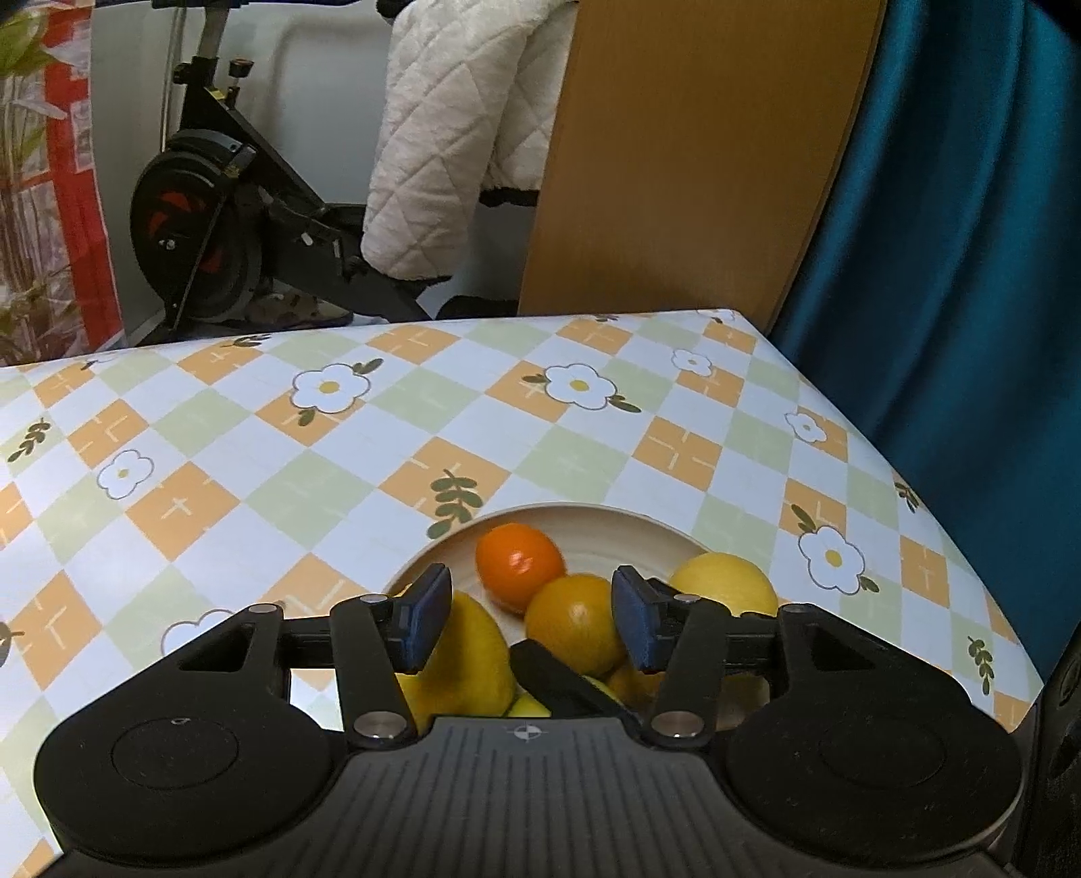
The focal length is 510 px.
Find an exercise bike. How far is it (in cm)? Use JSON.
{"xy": [202, 229], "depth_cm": 87.9}
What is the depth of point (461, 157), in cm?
59.8
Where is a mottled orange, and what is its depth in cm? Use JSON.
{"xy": [574, 621], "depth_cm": 17.3}
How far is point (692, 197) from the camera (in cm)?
48.7
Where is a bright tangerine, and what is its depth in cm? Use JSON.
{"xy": [519, 557], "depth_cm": 21.0}
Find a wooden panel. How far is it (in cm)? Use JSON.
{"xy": [688, 155], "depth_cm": 45.4}
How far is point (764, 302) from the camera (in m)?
0.56
